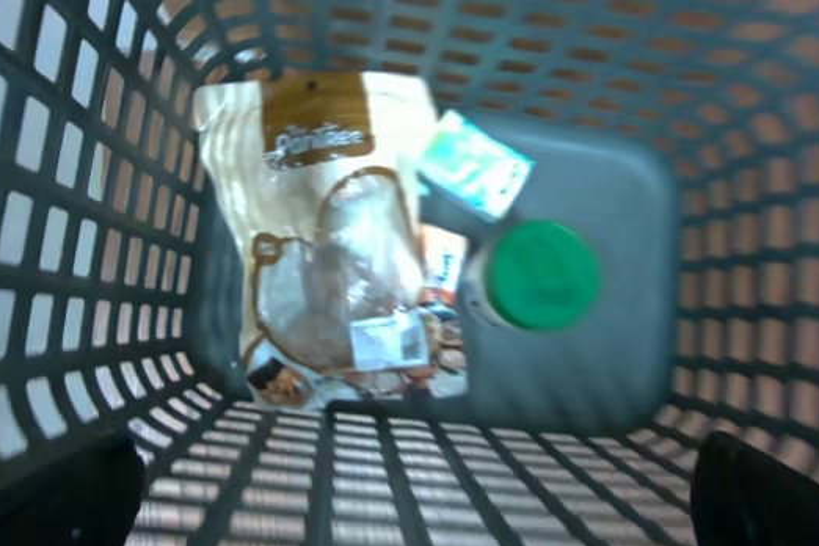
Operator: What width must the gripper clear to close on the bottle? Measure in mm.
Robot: 84
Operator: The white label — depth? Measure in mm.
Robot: 336
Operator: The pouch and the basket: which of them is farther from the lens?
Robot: pouch
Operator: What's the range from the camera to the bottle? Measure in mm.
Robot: 302
